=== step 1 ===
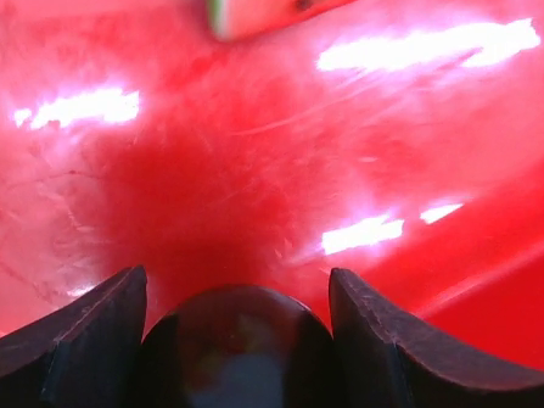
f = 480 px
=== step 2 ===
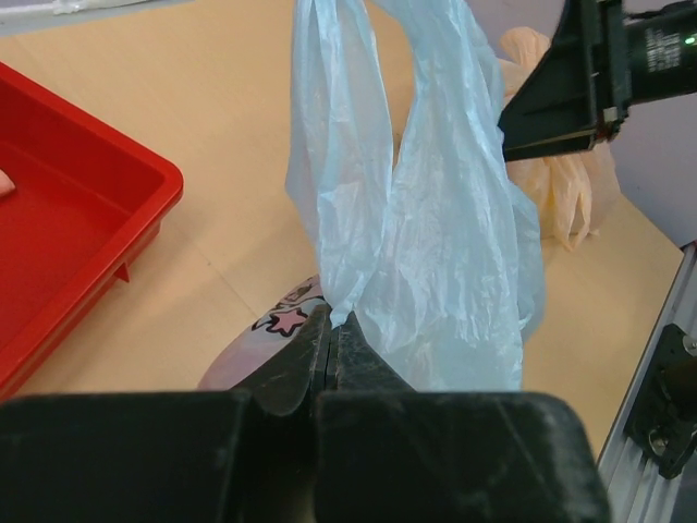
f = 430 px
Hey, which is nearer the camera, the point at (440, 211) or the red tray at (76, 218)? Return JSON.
{"result": "point at (440, 211)"}

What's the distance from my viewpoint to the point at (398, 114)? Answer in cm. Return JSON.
{"result_cm": 56}

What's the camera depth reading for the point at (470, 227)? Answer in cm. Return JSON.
{"result_cm": 15}

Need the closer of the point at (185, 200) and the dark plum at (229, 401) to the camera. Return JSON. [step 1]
{"result": "dark plum at (229, 401)"}

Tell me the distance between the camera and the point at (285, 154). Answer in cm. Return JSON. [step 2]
{"result_cm": 47}

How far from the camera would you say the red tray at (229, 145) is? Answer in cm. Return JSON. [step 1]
{"result_cm": 17}

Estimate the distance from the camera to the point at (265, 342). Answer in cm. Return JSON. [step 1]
{"result_cm": 11}

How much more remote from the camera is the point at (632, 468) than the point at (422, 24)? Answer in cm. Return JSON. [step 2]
{"result_cm": 30}

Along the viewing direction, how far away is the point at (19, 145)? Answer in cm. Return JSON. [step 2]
{"result_cm": 35}

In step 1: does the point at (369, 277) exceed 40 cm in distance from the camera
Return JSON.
{"result": false}

